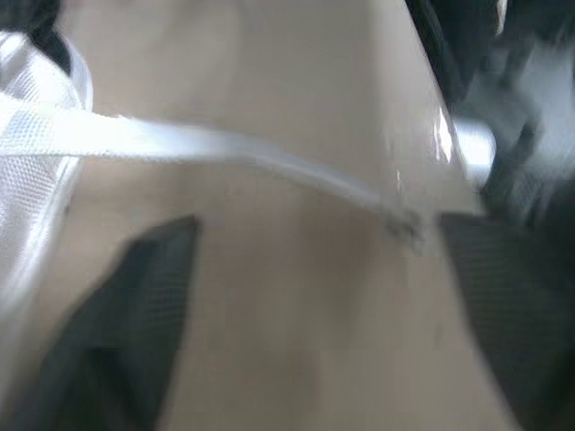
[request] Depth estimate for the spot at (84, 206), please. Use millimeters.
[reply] 138 mm
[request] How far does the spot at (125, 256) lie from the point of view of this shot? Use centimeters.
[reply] 7.4 cm
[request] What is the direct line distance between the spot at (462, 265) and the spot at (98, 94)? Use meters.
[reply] 0.167 m
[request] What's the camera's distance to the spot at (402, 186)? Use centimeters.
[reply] 16.0 cm
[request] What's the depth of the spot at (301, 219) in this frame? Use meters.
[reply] 0.148 m
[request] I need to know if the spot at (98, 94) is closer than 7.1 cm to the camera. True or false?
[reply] false
